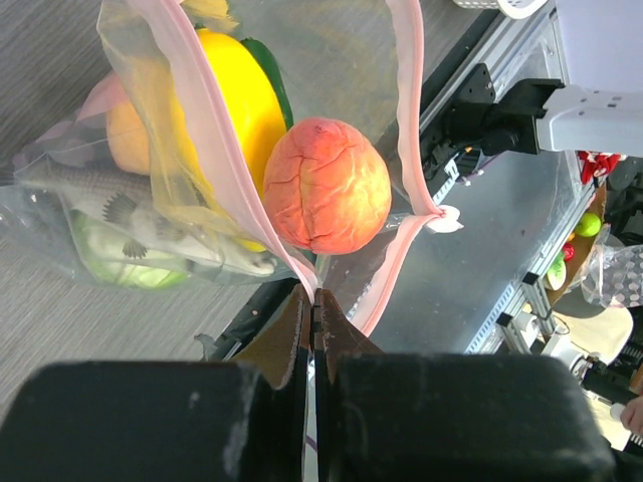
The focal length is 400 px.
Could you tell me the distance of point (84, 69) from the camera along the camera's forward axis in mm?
310

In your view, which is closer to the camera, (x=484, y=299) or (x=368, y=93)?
(x=368, y=93)

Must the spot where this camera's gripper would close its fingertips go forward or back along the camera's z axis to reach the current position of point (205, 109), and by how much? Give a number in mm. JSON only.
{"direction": "back", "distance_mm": 24}

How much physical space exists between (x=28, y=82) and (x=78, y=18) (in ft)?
0.204

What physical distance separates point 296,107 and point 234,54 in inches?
9.94

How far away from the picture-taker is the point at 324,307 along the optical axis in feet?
0.377

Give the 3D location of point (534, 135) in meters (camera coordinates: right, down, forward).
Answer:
(0.253, -0.129, 0.465)

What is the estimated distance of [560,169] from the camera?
32.82 inches

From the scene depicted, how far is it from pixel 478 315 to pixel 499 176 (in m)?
0.281

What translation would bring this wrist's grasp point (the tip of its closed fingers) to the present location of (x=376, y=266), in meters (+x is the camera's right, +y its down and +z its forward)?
(0.029, -0.007, 0.039)

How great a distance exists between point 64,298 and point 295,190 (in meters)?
0.285

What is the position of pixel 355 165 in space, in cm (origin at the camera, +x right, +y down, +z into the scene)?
(1.5, -3.5, 17.6)

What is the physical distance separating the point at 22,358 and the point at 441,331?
2.040 ft

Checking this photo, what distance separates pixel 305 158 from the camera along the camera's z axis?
0.174m

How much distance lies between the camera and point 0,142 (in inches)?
11.50

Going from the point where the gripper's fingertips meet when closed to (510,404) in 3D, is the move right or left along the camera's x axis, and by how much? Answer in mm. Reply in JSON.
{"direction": "right", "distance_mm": 18}

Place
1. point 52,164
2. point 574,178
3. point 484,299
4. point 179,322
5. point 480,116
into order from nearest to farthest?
point 52,164
point 179,322
point 480,116
point 484,299
point 574,178

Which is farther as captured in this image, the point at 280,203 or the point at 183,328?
the point at 183,328

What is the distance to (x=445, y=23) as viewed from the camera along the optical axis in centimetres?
52.7

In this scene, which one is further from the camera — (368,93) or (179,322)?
(368,93)

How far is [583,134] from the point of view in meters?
0.433

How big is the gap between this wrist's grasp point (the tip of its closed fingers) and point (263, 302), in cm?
35.5

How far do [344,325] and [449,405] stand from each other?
70 mm

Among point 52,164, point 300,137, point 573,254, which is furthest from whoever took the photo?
point 573,254

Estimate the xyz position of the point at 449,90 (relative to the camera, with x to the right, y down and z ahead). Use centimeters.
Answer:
(18.3, -22.0, 56.5)

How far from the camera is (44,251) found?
32.7 centimetres

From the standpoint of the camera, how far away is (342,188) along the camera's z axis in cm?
17.3
